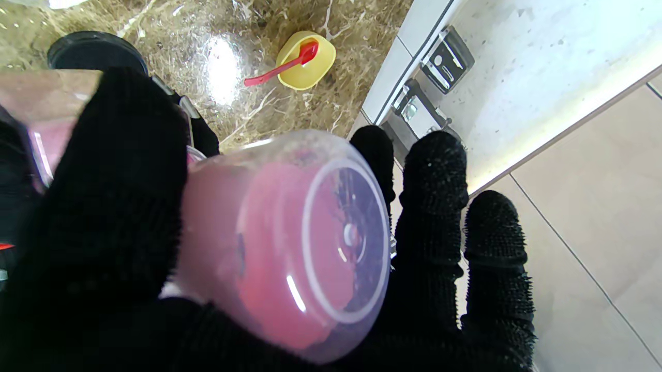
Of the point at 620,288 and the cup seen at 290,243, the shallower in depth is the cup seen at 290,243.
In terms of distance to the camera, between the point at 275,229 and the point at 350,61 the larger belongs to the point at 350,61.
Measured from the camera, the closer of the point at 130,28 and the point at 120,265 is the point at 120,265.
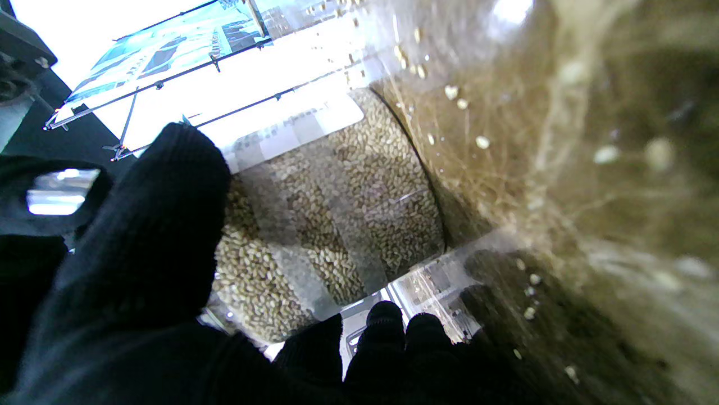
Of the point at 105,220 and the point at 232,186, the shallower in depth is the point at 105,220.
Measured from the camera, the closer of the point at 446,97 and the point at 253,198 is the point at 446,97.
